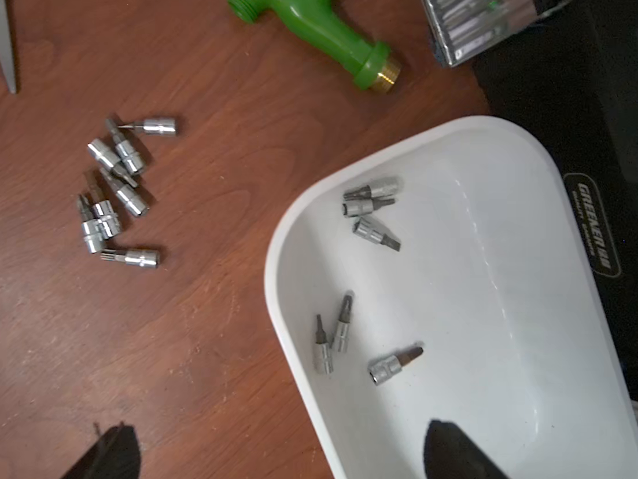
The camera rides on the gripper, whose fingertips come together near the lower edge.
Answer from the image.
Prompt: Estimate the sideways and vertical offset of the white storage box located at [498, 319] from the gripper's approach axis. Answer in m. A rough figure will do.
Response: Right 0.15 m / down 0.08 m

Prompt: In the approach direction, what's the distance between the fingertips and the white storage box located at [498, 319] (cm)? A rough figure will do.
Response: Approximately 15 cm

